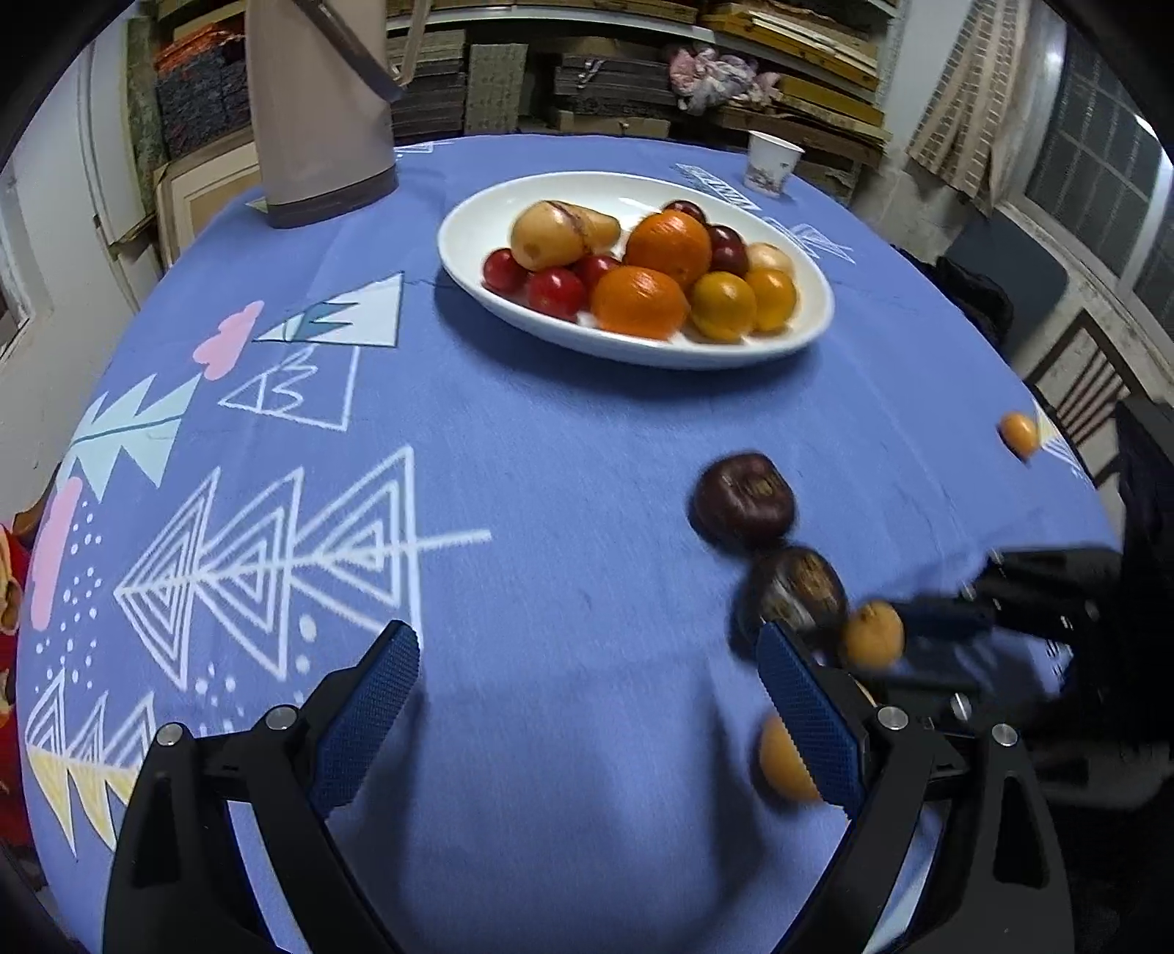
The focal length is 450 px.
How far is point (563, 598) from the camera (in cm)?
15.6
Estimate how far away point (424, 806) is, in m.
0.110
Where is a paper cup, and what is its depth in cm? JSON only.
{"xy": [772, 157], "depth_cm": 42.1}
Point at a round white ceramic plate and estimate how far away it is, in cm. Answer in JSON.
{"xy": [478, 223], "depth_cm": 26.6}
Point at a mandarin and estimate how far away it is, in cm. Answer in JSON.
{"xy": [670, 243], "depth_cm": 20.1}
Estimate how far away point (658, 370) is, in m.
0.228
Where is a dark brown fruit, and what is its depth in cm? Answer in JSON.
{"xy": [743, 505], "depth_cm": 16.1}
